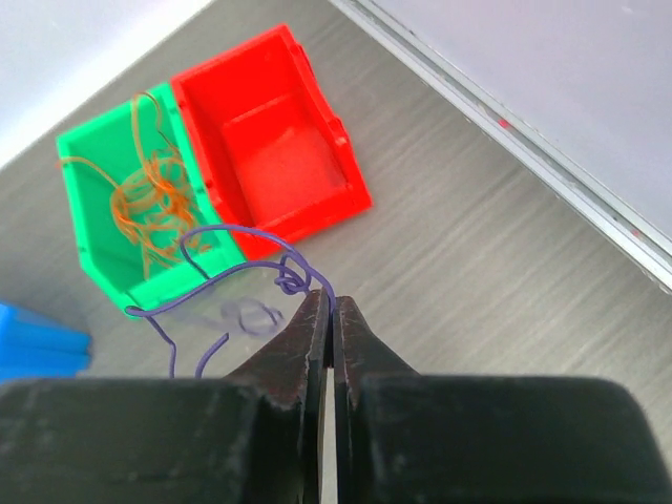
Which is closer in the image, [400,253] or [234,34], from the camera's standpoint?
[400,253]

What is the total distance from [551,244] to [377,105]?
0.212 meters

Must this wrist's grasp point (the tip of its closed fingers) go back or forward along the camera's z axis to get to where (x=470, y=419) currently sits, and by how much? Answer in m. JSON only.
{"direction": "back", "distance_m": 0.117}

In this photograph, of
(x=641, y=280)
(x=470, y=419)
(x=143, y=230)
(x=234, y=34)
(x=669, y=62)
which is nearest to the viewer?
(x=470, y=419)

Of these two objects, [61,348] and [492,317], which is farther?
[61,348]

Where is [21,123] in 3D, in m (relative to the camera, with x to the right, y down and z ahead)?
(-0.373, -0.152, 0.536)

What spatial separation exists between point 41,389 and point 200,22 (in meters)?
0.602

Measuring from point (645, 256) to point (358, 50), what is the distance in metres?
0.337

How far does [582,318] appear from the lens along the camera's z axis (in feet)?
1.174

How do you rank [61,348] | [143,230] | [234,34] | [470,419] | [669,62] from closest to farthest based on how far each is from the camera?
[470,419], [669,62], [61,348], [143,230], [234,34]

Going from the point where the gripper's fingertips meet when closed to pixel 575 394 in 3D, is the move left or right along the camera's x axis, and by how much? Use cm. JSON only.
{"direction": "right", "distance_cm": 2.0}

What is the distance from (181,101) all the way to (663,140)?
1.279 feet

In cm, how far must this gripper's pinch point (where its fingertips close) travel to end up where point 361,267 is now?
26.0

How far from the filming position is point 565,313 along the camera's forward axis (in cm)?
36.1

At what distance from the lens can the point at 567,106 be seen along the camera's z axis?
38.8 cm

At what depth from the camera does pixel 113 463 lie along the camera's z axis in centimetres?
3.1

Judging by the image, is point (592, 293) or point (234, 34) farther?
point (234, 34)

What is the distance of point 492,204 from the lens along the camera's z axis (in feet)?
1.316

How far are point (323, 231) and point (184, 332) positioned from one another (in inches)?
6.35

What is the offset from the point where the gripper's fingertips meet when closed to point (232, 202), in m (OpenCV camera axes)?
(-0.088, -0.061, 0.247)

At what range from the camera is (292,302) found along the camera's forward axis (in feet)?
1.349

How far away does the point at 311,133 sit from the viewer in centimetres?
45.9

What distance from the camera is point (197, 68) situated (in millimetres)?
414

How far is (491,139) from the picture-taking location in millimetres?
420

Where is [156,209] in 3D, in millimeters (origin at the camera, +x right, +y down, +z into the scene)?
(-181, -43, 458)

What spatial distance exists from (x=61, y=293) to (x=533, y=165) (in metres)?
0.479

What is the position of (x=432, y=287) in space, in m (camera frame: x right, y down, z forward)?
(0.083, 0.030, 0.390)
